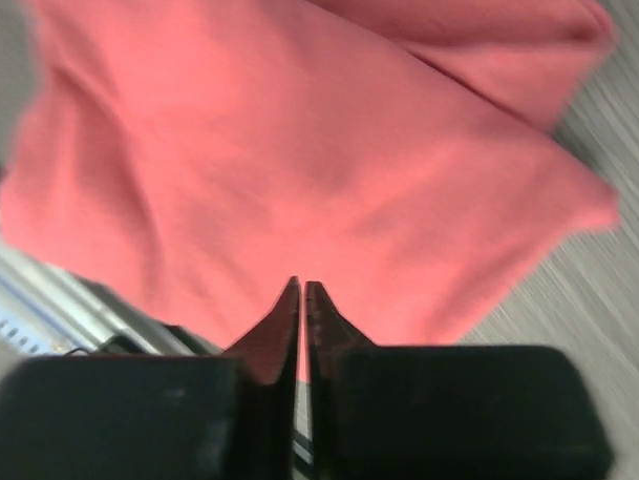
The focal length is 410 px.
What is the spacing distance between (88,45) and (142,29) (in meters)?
0.02

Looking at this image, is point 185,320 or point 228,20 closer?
point 228,20

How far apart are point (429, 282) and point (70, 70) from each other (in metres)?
0.17

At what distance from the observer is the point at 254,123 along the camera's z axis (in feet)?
0.54

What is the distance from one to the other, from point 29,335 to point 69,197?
23.2cm

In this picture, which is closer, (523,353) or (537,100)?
(523,353)

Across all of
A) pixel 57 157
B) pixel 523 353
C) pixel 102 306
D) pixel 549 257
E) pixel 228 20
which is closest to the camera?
pixel 523 353

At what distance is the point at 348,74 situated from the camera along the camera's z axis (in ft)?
0.50

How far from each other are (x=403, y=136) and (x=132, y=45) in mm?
112

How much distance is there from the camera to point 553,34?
5.84 inches

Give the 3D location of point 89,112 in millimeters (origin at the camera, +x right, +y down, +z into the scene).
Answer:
(-100, -55, 176)

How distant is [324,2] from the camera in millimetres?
164

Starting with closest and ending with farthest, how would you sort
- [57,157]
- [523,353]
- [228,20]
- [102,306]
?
[523,353]
[228,20]
[57,157]
[102,306]

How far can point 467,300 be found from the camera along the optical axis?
18.9 cm

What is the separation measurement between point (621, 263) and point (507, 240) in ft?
0.24

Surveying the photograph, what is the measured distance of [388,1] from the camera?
158 millimetres

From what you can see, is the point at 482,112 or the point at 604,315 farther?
the point at 604,315

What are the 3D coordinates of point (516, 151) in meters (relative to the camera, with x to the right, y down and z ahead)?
(0.074, -0.033, 0.154)

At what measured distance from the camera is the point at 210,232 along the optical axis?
0.19 meters

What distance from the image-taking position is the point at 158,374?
0.106 ft

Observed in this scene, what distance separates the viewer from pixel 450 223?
169mm

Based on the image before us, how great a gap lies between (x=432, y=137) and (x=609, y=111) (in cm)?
7.7

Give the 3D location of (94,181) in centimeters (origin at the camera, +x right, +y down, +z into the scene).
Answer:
(-10.1, -2.7, 18.3)
